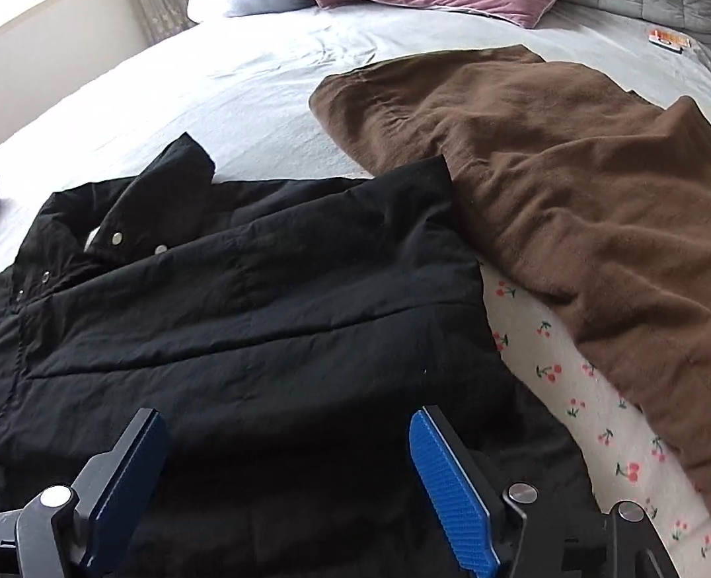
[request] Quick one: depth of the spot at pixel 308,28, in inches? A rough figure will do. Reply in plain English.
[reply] From the lens, the spot at pixel 308,28 is about 34 in away.
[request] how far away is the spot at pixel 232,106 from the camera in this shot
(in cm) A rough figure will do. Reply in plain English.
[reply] In camera coordinates, the spot at pixel 232,106 has a depth of 57 cm.
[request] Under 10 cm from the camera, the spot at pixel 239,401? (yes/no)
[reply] No
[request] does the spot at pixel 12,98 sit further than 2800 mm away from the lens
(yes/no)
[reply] No
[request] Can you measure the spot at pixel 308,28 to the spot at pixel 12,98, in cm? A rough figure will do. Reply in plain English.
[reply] The actual distance between the spot at pixel 308,28 and the spot at pixel 12,98 is close to 175 cm.
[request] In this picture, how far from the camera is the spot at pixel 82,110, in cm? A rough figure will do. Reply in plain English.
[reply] The camera sees the spot at pixel 82,110 at a depth of 80 cm.
